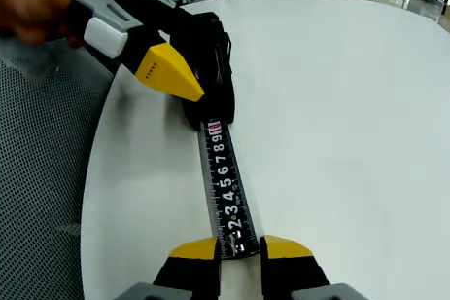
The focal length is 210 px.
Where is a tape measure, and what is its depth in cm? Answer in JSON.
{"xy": [229, 211], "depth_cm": 12.7}
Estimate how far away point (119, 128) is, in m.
0.195
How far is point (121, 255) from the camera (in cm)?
12.1
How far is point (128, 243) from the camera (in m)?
0.127
